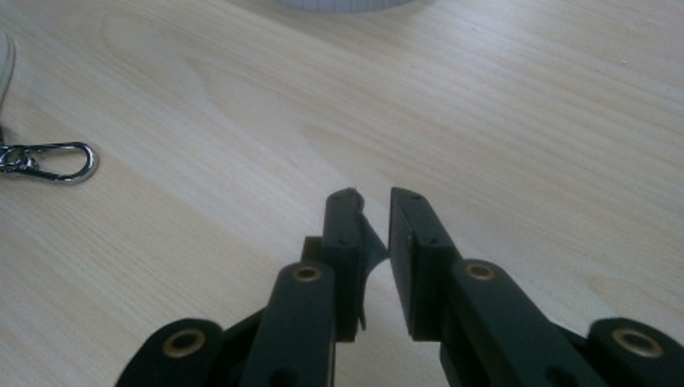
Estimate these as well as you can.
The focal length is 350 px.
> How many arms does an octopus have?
Eight arms
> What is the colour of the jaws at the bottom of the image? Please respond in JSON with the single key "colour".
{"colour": "black"}
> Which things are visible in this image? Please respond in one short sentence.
The image shows a metal clip, part of a ribbed, rounded object, gripper jaws and a wood-grain surface.
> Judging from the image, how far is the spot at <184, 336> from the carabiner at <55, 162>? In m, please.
Somewhere around 0.168 metres.
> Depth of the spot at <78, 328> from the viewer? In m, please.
Its depth is about 0.142 metres.
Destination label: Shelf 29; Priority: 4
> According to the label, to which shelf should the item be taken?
Shelf 29
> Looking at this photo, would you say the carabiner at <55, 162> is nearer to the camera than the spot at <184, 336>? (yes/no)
No.
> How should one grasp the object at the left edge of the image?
Grip its looped end gently.
